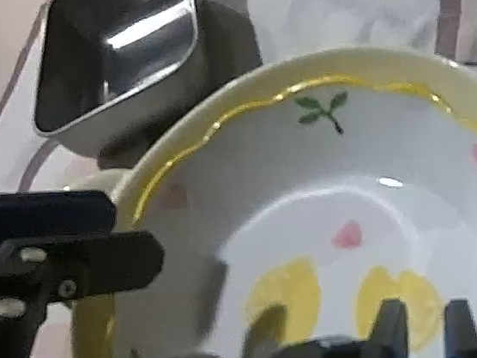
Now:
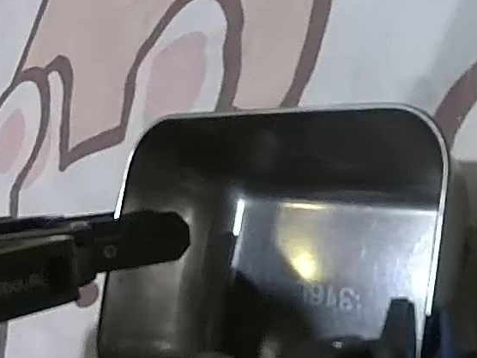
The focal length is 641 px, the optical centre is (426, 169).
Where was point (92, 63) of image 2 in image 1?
out of view
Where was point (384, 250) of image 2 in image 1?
out of view
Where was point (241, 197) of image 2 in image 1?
out of view
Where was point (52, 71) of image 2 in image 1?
out of view
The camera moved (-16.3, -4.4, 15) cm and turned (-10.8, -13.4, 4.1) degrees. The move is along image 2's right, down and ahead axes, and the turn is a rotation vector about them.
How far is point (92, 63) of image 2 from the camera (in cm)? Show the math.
Match in image 1: out of view, so can't triangulate
Depth by eye ≈ 36.6 cm
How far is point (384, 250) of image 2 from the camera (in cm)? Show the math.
Match in image 1: out of view, so can't triangulate
Depth by eye ≈ 19.9 cm
